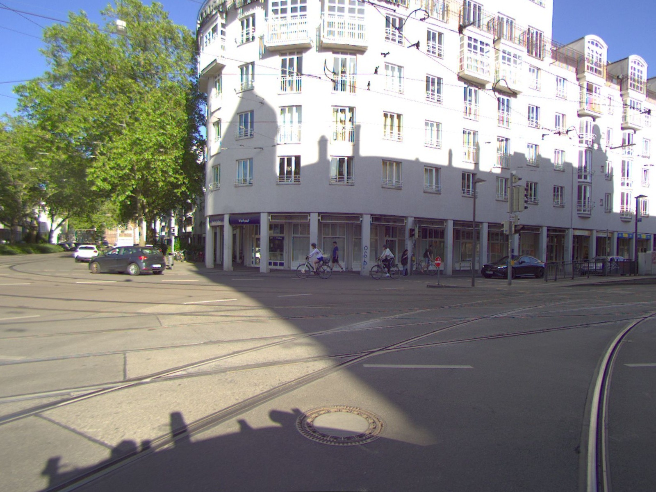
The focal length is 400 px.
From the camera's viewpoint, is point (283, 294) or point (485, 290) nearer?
point (283, 294)

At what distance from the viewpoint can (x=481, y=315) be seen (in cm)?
767

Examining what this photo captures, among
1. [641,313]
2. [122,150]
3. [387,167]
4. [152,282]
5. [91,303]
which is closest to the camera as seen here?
[91,303]

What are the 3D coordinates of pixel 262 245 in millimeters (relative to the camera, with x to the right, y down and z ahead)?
(-3829, -34, 23642)

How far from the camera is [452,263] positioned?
30.5 meters

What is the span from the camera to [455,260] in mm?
30877

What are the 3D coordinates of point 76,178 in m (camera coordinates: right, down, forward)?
(-25.60, -6.60, 41.49)

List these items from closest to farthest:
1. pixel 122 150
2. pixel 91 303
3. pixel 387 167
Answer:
pixel 91 303 < pixel 387 167 < pixel 122 150

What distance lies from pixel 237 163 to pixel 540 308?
20163mm

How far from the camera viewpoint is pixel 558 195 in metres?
32.3

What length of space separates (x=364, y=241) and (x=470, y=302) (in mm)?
13906

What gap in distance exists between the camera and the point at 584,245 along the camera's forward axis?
1554 inches

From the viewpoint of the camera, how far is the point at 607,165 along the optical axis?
35.4 metres

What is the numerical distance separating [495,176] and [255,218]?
55.9ft

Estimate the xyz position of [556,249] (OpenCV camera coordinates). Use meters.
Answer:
(20.98, 0.28, 36.68)

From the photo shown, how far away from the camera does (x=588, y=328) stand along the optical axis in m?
6.62

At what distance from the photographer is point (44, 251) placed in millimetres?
65318

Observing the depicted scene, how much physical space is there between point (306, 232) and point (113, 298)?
18216 mm

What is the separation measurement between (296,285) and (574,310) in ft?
25.0

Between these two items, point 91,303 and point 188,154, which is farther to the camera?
point 188,154

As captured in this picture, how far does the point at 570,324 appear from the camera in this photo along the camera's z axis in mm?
7046

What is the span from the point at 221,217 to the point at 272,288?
1473 centimetres

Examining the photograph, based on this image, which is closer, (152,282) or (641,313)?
(641,313)
